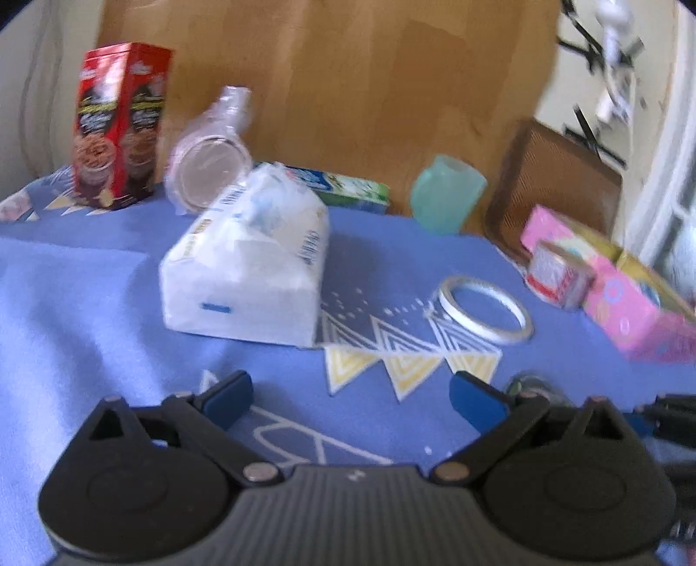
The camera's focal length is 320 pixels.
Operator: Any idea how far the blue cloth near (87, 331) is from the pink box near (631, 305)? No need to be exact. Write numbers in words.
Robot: forty-nine centimetres
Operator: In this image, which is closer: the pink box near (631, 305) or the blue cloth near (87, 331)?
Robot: the blue cloth
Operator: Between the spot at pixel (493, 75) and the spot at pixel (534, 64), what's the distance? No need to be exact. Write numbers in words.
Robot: nine centimetres
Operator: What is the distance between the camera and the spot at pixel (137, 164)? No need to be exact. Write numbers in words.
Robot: twenty-eight centimetres
